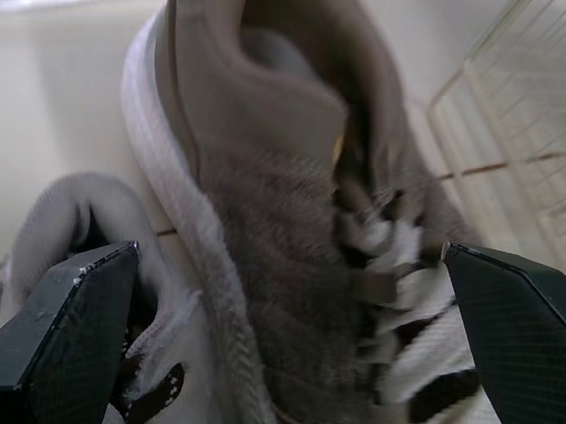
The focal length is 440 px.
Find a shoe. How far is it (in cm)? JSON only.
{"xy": [300, 196], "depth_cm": 12.5}
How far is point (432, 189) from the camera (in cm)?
13.3
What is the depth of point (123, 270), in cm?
9.2
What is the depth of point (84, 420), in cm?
7.1
